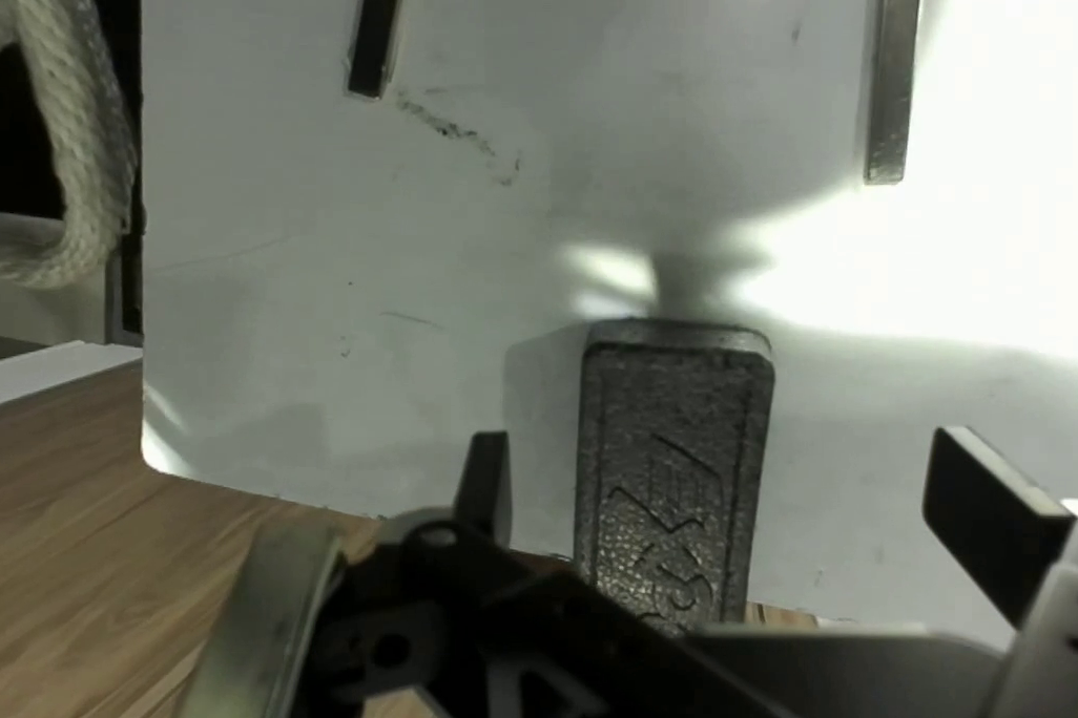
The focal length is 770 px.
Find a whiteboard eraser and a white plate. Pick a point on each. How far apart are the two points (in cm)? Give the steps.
Whiteboard eraser: pixel (675, 419), depth: about 20.3 cm
White plate: pixel (354, 316), depth: about 24.0 cm
Offset across the image: about 10.0 cm
Depth offset = 24.0 - 20.3 = 3.7 cm
Straight-line distance = sqrt(offset across the image^2 + depth offset^2) = sqrt(10.0^2 + 3.7^2) = 10.7 cm
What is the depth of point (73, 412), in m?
0.935
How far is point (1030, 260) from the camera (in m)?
0.204
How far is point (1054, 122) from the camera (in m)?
0.195
